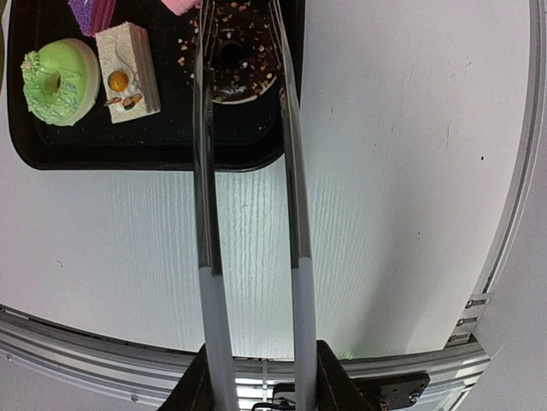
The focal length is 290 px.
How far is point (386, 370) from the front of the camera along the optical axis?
0.962 feet

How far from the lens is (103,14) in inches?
6.20

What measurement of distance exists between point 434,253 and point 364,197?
0.096 m

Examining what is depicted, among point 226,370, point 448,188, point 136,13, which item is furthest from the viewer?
point 448,188

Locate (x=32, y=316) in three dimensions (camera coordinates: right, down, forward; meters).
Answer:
(-0.313, 0.147, 0.286)

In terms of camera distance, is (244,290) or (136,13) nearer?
(136,13)

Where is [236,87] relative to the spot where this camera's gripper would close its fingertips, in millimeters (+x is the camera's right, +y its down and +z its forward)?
(-18, -124, 74)

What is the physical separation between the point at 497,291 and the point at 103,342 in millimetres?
489

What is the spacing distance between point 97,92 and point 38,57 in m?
0.057

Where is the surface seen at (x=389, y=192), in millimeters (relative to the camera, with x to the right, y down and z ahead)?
(98, -11, 223)

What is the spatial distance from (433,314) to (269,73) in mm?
288

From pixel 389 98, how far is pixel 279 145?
0.305 feet

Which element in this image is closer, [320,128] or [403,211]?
[320,128]

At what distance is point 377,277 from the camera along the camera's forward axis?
0.252m

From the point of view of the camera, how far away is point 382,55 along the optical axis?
0.608 ft

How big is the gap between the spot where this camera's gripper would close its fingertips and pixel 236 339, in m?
0.205

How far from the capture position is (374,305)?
0.864ft

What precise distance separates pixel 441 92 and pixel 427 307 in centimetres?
21.3

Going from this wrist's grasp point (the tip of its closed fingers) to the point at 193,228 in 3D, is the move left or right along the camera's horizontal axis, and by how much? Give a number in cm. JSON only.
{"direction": "left", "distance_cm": 6.0}

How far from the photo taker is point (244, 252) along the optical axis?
0.242 metres

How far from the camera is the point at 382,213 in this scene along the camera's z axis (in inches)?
9.02

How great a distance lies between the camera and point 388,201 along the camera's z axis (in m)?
0.225

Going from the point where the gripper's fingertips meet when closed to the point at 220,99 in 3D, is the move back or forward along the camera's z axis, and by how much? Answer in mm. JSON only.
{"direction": "forward", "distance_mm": 78}

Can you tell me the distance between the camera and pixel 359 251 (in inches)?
9.50

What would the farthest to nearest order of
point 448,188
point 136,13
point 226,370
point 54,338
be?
point 54,338 → point 448,188 → point 136,13 → point 226,370

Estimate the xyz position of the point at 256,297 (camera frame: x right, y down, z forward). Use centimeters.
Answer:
(-1.0, 8.3, 25.9)

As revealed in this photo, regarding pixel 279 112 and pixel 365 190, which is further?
pixel 365 190
